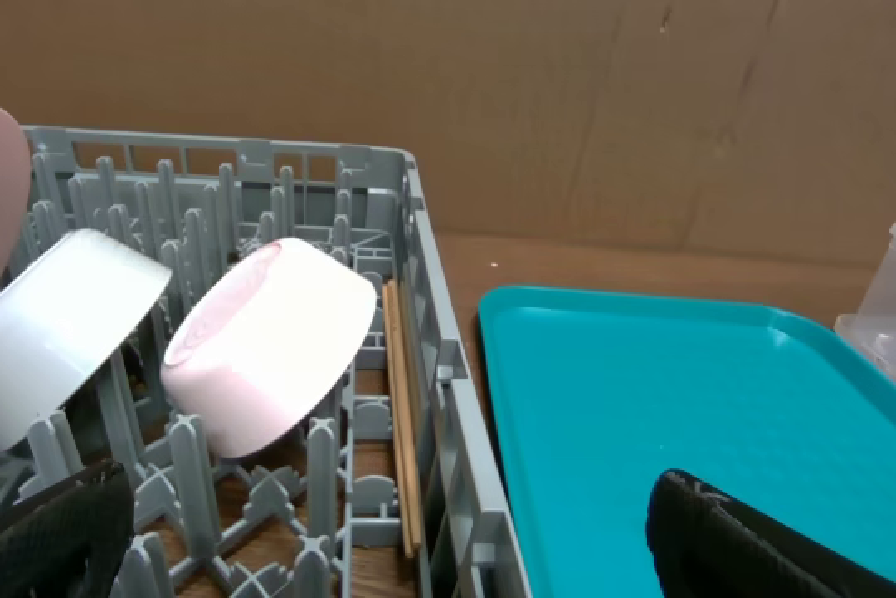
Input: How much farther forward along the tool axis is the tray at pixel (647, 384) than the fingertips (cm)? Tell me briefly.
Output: Around 25.5cm forward.
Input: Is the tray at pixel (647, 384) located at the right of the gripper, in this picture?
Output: Yes
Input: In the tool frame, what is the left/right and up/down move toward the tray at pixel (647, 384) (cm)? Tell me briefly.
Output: It's 18.7cm right and 15.6cm down.
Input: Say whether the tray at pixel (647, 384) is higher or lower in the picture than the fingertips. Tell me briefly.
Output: The tray at pixel (647, 384) is higher in the picture.
